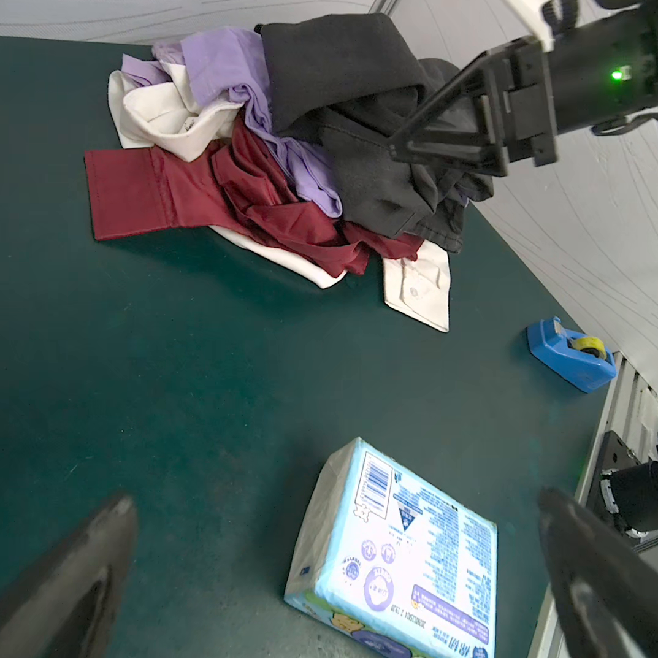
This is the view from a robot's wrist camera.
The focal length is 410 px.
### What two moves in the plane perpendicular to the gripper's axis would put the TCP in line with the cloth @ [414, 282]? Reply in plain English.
Go 4.1 inches right and 5.6 inches down.

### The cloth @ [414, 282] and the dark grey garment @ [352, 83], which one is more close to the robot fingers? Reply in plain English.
the dark grey garment

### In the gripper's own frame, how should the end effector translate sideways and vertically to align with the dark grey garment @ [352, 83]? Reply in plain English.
Shift 0.8 inches right and 2.9 inches up.

